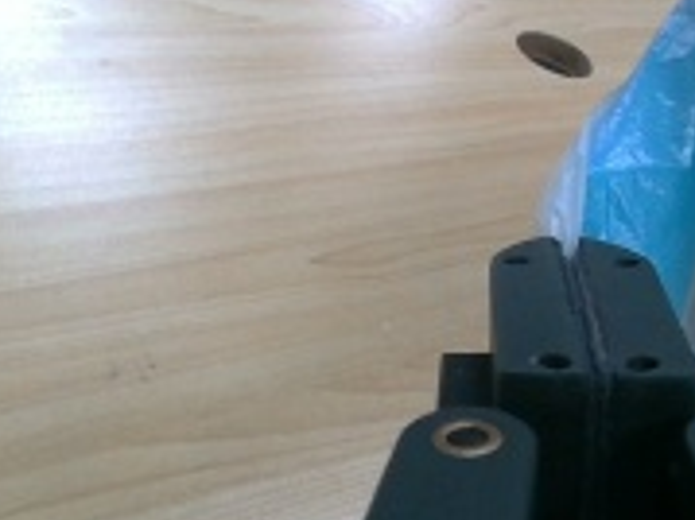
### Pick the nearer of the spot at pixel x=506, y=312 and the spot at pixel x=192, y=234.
the spot at pixel x=506, y=312

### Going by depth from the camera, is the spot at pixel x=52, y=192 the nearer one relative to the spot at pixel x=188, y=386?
no

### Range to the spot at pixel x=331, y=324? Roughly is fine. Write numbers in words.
twelve inches

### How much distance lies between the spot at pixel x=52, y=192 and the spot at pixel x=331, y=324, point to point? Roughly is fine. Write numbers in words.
four inches

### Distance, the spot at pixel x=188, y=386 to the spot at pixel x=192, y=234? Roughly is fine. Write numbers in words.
three inches

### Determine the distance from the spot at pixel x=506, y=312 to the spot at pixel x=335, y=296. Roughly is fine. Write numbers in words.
eight inches

